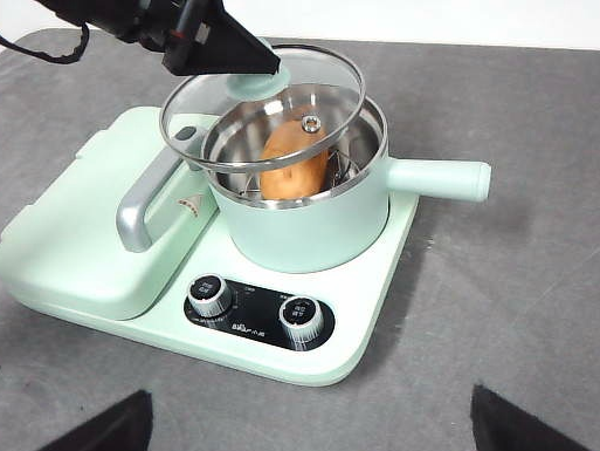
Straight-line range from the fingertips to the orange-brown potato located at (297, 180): 12.6 inches.
